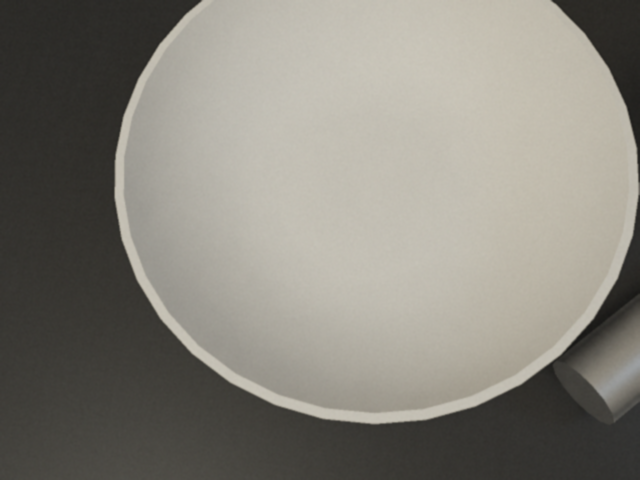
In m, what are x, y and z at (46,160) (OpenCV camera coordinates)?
(-0.119, -0.035, 0.258)

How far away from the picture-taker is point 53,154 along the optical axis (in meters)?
0.258

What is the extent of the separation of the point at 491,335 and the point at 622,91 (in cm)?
12.8

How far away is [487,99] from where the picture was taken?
241 mm

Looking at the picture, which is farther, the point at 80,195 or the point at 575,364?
the point at 80,195

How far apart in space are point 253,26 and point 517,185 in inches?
4.82

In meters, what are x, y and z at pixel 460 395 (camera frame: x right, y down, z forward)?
(0.043, 0.048, 0.182)

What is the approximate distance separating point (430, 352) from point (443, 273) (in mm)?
35

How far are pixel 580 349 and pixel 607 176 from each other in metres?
0.061

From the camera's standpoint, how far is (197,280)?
21.5cm

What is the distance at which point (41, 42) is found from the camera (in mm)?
275

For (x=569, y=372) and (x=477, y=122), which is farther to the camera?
(x=477, y=122)

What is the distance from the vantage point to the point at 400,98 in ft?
0.826

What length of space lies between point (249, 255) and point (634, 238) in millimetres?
152

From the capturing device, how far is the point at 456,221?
0.236 m

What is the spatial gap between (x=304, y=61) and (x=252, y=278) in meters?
0.095

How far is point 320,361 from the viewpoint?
208mm

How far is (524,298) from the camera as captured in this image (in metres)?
0.209

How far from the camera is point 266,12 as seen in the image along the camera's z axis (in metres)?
0.238

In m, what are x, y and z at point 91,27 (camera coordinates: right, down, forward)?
(-0.106, -0.099, 0.275)
